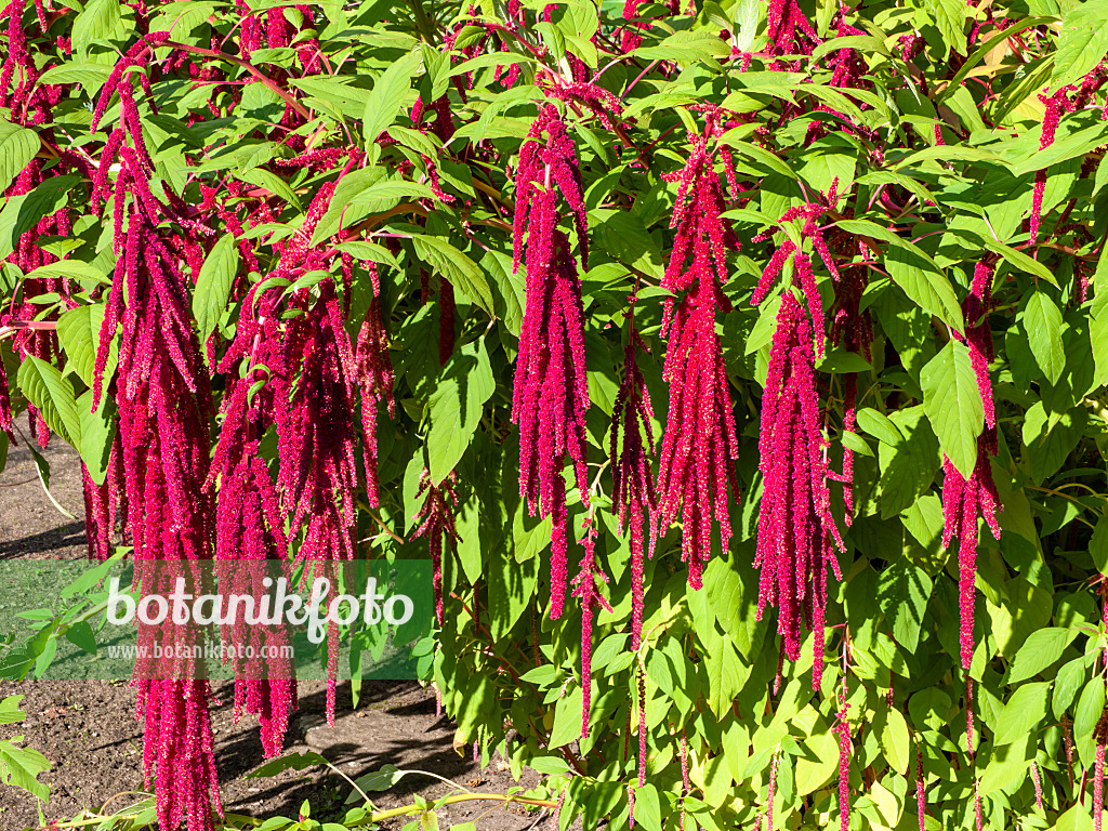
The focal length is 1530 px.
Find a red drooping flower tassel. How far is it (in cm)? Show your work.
Pixel: (552, 338)
Opposite edges: (548, 103), (556, 617)
Apparent size = sqrt((556 - 548)^2 + (617 - 103)^2) = 514 px
Physical size ≈ 35.8 cm
Distance = focal length * physical size / apparent size = 1530 * 35.8 / 514 = 106.6 cm
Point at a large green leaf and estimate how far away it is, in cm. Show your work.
Pixel: (458, 408)
Opposite edges: (433, 483), (478, 340)
Apparent size = sqrt((478 - 433)^2 + (483 - 340)^2) = 150 px
Physical size ≈ 12.5 cm
Distance = focal length * physical size / apparent size = 1530 * 12.5 / 150 = 127.5 cm
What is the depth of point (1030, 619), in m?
1.471
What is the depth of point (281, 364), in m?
1.078
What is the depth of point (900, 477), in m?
1.304
